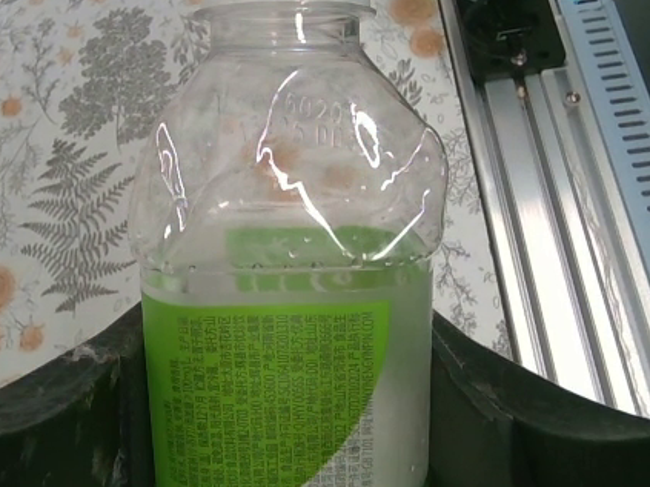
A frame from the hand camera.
### Next, the distance between the green-label bottle at x=288, y=395 and pixel x=225, y=357.
roughly 11mm

### Please compute the straight-line distance between pixel x=88, y=403 and pixel x=397, y=466.
roughly 51mm

### Say the depth of pixel x=23, y=326.
roughly 430mm

